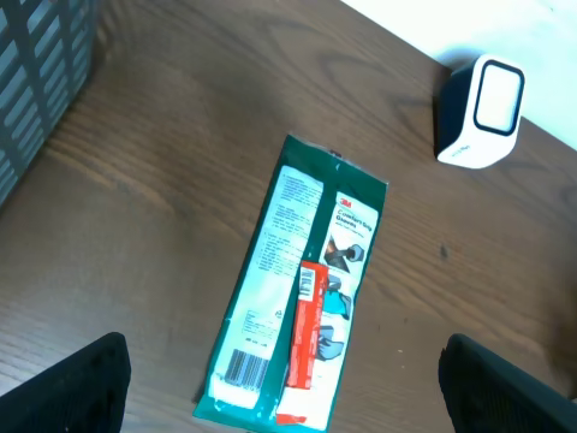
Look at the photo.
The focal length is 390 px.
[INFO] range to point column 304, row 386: 15.0 inches
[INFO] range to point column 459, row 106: 19.1 inches
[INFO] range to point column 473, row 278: 20.0 inches
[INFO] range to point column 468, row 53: 21.1 inches
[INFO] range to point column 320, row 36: 19.2 inches
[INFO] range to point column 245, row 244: 15.8 inches
